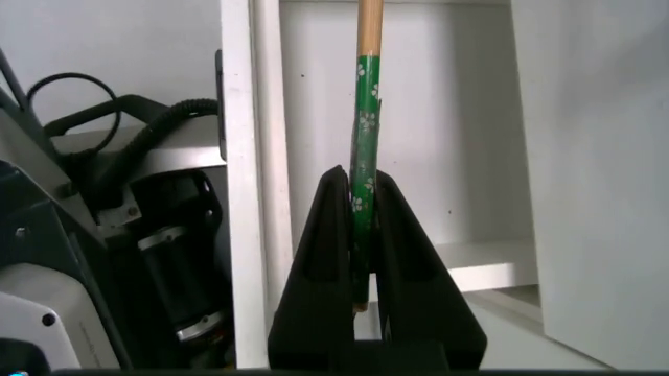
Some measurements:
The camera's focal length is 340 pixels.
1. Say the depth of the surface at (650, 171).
6 inches
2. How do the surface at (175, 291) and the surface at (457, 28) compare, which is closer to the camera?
the surface at (457, 28)
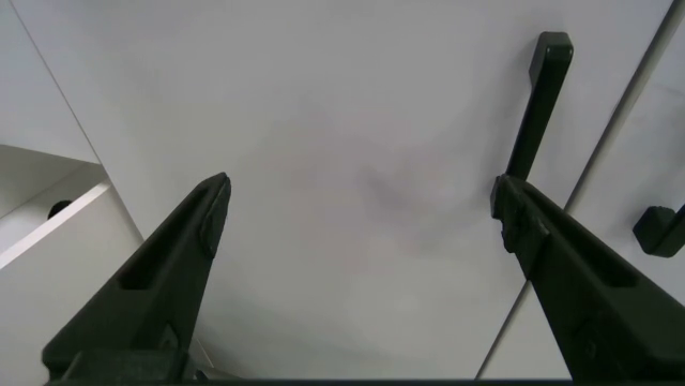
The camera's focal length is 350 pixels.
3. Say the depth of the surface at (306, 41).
8 inches
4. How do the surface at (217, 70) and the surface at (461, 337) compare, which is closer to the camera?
the surface at (217, 70)
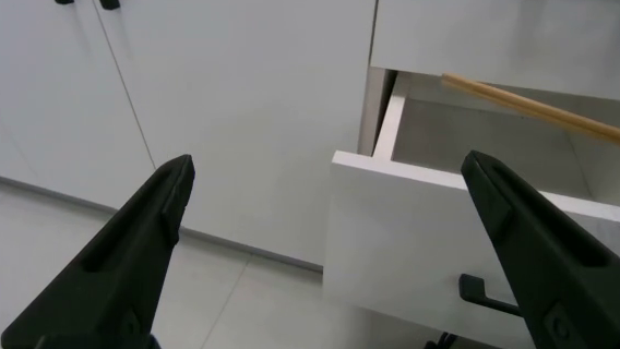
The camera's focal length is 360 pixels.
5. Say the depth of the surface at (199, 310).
28 inches
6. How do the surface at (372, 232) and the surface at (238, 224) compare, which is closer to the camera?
the surface at (372, 232)
